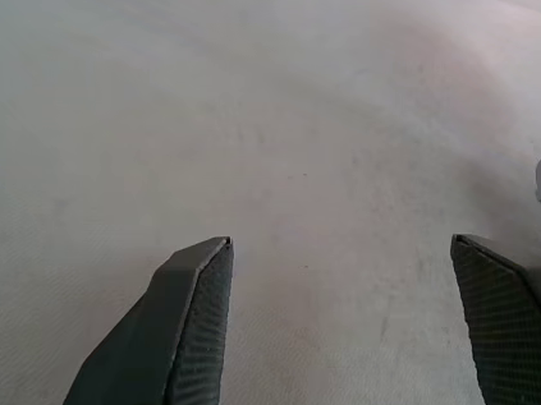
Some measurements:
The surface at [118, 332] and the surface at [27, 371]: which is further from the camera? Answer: the surface at [27, 371]
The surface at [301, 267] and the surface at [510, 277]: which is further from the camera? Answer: the surface at [301, 267]
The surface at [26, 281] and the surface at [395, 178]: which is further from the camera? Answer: the surface at [395, 178]
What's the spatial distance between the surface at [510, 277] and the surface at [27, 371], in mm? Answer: roughly 86 mm
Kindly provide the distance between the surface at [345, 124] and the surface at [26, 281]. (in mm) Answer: roughly 125 mm
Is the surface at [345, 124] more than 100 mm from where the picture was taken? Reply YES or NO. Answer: YES
